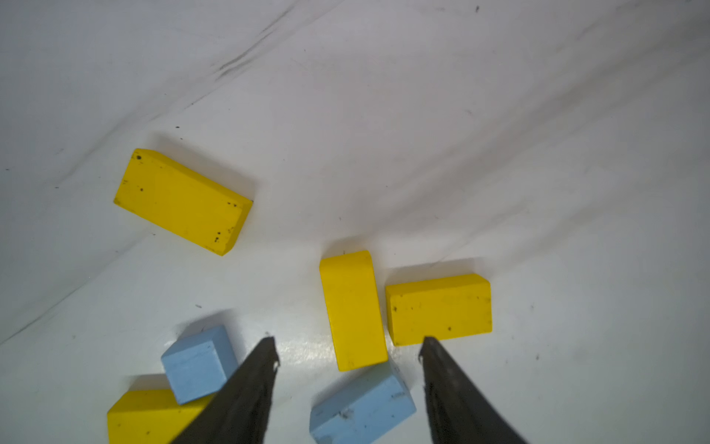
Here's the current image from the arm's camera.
Seen from the wrist camera, if the gripper carried a box over to the yellow block seen at (164,191), which way would the gripper move, left or right? left
The blue block seen at (198,359) sits toward which compass direction, west or east, if this photo was taken with the camera level and looking south? east
To bring the blue block seen at (198,359) to the middle of the view, should the image content be dragged left or right? right
